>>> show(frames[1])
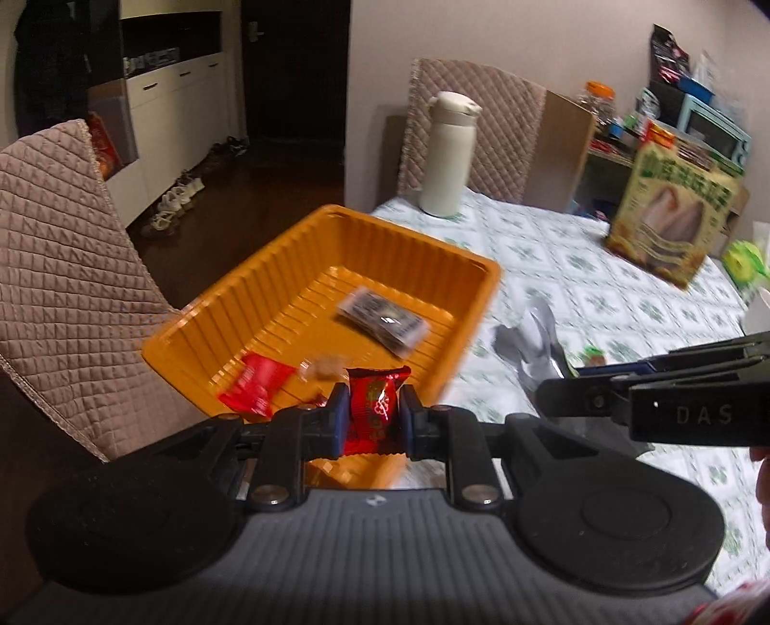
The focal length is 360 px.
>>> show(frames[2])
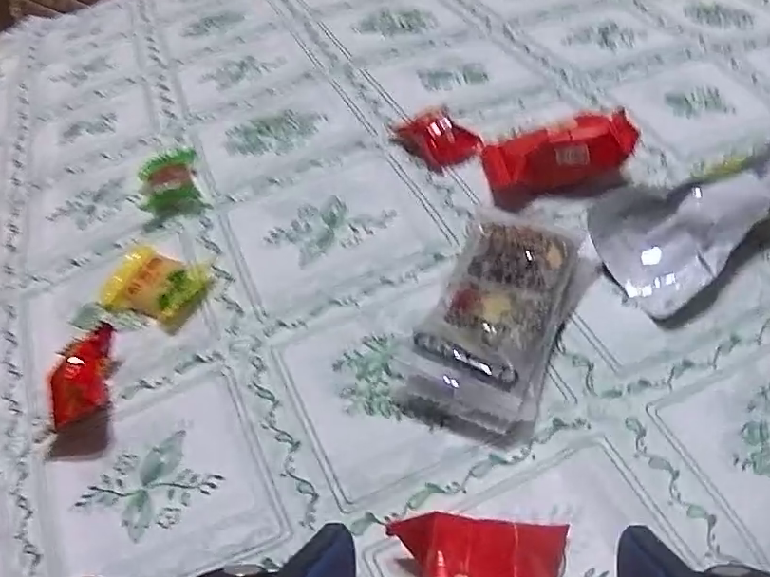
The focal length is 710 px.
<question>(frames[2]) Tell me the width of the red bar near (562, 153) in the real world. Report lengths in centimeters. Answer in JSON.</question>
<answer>{"result_cm": 2.6}</answer>
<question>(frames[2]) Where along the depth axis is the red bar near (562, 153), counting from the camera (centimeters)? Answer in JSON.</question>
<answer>{"result_cm": 27.9}</answer>
